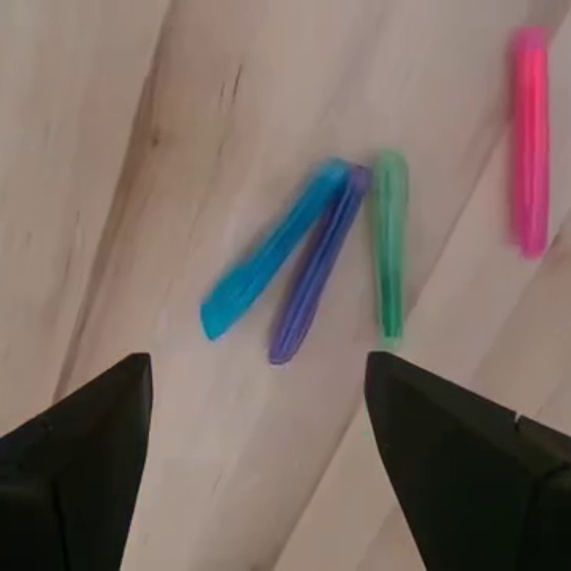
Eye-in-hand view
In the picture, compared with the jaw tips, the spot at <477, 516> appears lower.
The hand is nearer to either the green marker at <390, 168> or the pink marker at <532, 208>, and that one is the green marker.
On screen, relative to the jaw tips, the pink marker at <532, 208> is higher.
